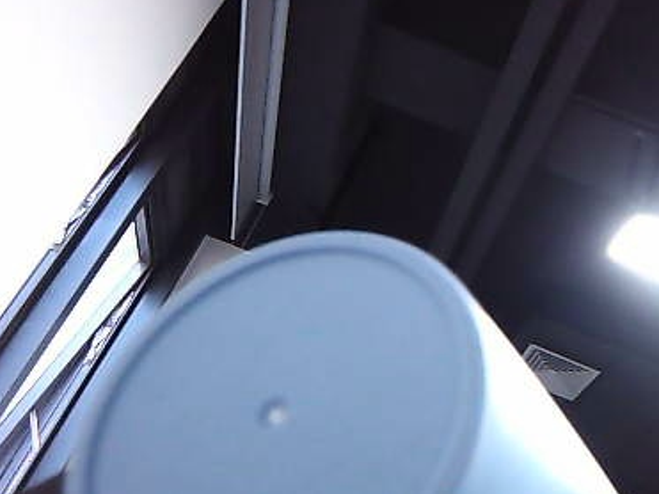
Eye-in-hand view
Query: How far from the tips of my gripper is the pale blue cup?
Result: 5.1 centimeters
